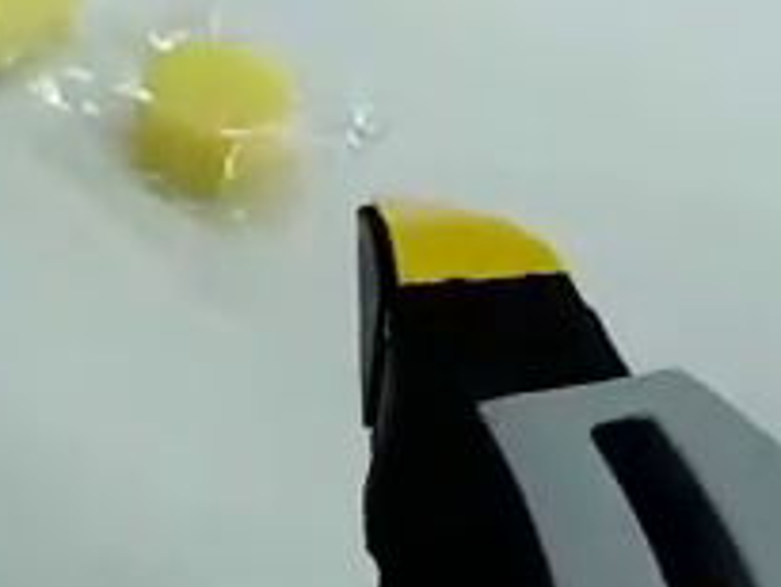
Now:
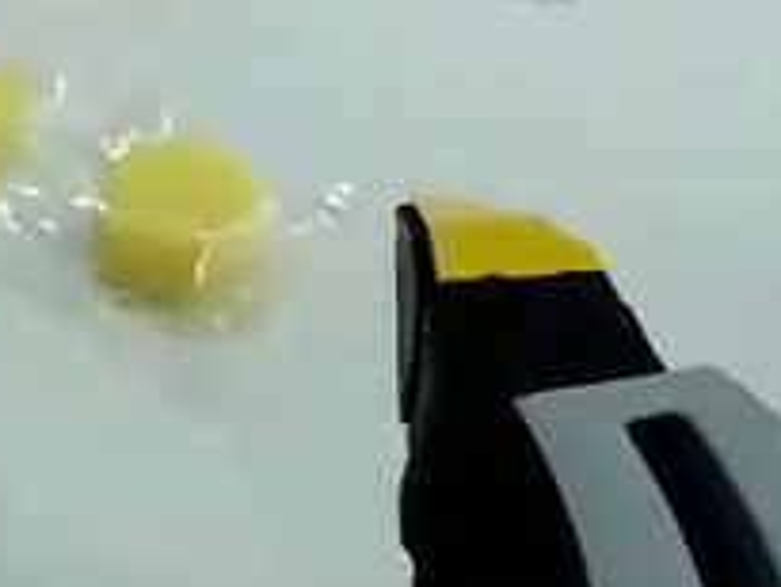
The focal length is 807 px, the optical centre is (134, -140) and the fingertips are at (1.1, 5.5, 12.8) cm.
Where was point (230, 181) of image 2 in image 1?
[267, 86]
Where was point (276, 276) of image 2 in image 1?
[300, 179]
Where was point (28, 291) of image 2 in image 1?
[69, 168]
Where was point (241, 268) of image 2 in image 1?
[269, 168]
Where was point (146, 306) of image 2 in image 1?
[179, 193]
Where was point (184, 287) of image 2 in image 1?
[214, 180]
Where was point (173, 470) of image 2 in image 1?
[185, 350]
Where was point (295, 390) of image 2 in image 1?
[304, 290]
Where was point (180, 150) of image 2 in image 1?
[224, 52]
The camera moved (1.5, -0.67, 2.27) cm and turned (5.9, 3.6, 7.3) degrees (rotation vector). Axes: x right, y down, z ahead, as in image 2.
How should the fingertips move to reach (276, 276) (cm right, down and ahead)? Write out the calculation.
In image 1: (300, 179)
Lens distortion: too large to triangulate
Depth by eye: about 32.5 cm
Right of the camera: about 6.4 cm
Down from the camera: about 18.8 cm
From the fingertips = (right, down, depth) - fingertips = (6.4, 18.8, 32.5) - (1.1, 5.5, 12.8) = (5.3, 13.3, 19.7) cm
Would closing now pinch that exact spot? no
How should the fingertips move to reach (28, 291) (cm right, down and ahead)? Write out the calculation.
In image 1: (69, 168)
Lens distortion: too large to triangulate
Depth by eye: about 33.1 cm
Right of the camera: about -4.9 cm
Down from the camera: about 19.9 cm
From the fingertips = (right, down, depth) - fingertips = (-4.9, 19.9, 33.1) - (1.1, 5.5, 12.8) = (-6.0, 14.4, 20.3) cm
Would closing now pinch that exact spot? no
